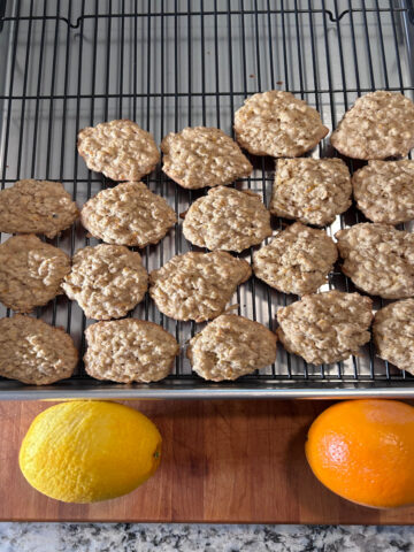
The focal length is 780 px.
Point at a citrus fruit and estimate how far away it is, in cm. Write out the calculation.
Location: (89, 451)
Edge pixels: (18, 458), (160, 444)
Size in the image = sqrt((160 - 18)^2 + (458 - 444)^2) = 143 px
Real size: about 8.8 cm
Depth = focal length * real size / size in the image = 780 * 8.8 / 143 = 48.0 cm
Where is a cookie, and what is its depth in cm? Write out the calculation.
Location: (197, 284)
Edge pixels: (153, 298), (250, 268)
Size in the image = sqrt((250 - 153)^2 + (298 - 268)^2) = 102 px
Real size: about 6.9 cm
Depth = focal length * real size / size in the image = 780 * 6.9 / 102 = 52.8 cm
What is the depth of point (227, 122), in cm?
61.3
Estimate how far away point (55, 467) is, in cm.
47.6
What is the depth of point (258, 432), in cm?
53.7
